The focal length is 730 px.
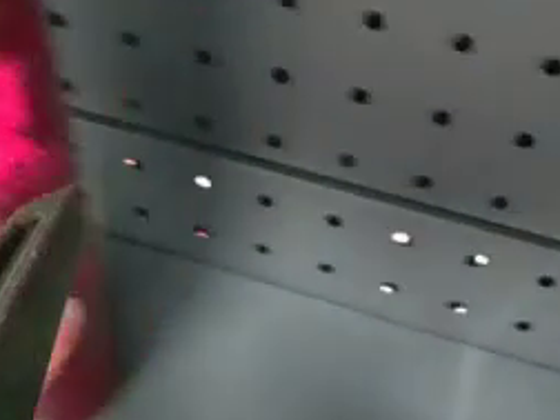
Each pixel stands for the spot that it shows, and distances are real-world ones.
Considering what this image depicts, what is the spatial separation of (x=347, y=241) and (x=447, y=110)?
6.7 cm

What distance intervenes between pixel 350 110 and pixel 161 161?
8.1cm

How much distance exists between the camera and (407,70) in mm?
214

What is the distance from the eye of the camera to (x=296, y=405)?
265mm

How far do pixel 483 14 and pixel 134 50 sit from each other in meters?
0.12

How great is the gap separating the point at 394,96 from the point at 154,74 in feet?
0.27

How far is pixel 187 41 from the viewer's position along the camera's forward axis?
0.24 m

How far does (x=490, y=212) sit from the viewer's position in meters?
0.23

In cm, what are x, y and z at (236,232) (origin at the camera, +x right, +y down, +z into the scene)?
(-1.6, 0.9, 28.1)

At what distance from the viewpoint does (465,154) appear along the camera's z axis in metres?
0.22

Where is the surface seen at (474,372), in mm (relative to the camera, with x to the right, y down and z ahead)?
(74, 62, 272)

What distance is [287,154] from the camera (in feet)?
0.82

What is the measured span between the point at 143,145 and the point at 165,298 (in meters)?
0.06

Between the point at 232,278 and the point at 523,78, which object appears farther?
the point at 232,278

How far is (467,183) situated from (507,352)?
0.08 m

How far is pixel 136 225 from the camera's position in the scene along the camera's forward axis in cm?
30.2

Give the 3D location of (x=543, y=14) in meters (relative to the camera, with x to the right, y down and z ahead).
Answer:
(0.069, -0.051, 0.189)

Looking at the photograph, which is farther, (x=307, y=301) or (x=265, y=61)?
(x=307, y=301)

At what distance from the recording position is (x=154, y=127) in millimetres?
266

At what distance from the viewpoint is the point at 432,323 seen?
0.27 metres
